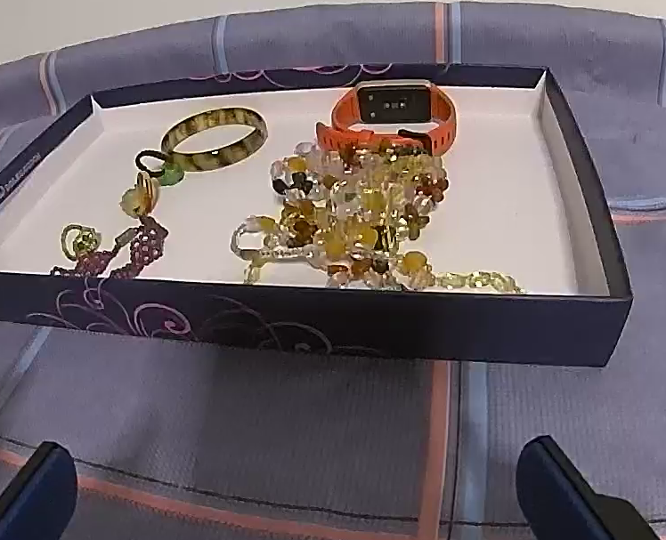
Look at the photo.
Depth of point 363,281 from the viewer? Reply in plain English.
Point 363,281 lies at roughly 20.5 centimeters from the camera.
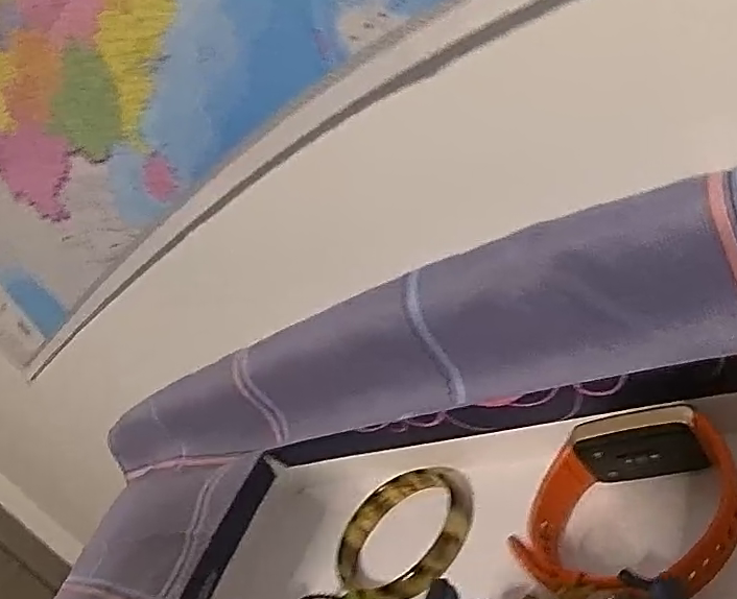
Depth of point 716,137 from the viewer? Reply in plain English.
Point 716,137 lies at roughly 22.5 centimeters from the camera.
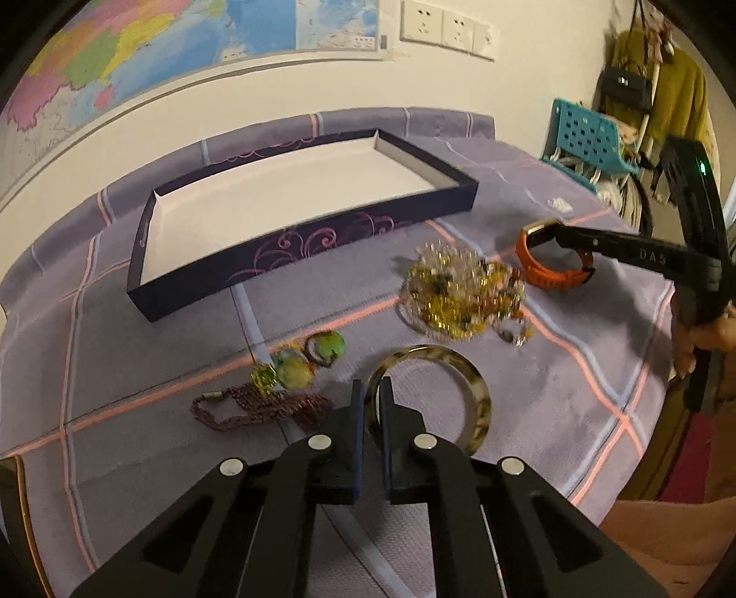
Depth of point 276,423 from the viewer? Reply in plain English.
Point 276,423 lies at roughly 12.5 centimeters from the camera.
